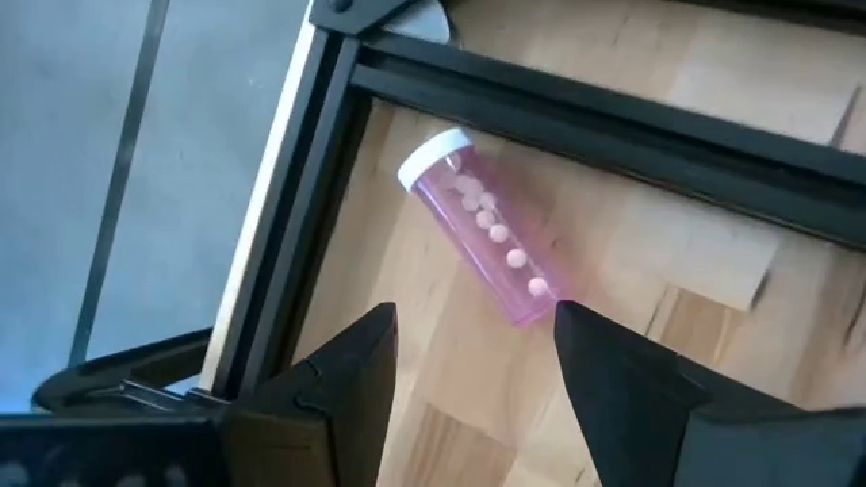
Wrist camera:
How big is the sideways gap from the hand to the pink bottle, and which way?
=> right: 0.4cm
Would the pink bottle remain out ahead of the end effector after it moves 2cm forward?
=> yes
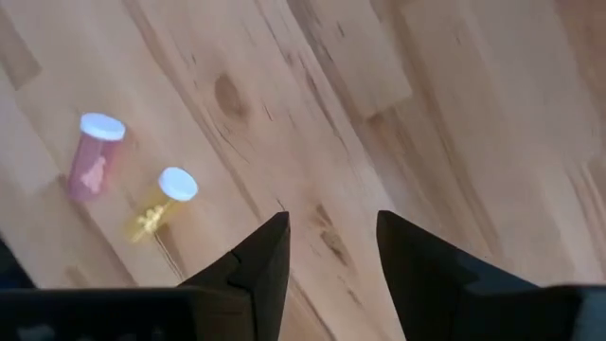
How big is the sideways gap from the hand to the pink bottle at (93,156), and which way?
=> left: 17.3cm
Would the pink bottle at (93,156) remain out ahead of the end effector after it moves 30cm forward?
=> no
